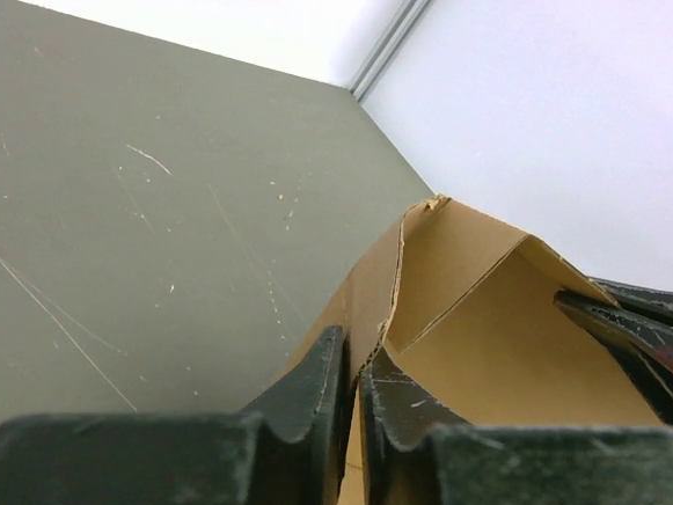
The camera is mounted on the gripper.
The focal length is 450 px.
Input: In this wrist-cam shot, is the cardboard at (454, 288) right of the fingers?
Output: yes
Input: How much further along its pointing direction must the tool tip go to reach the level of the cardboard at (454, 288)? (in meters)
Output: 0.023m
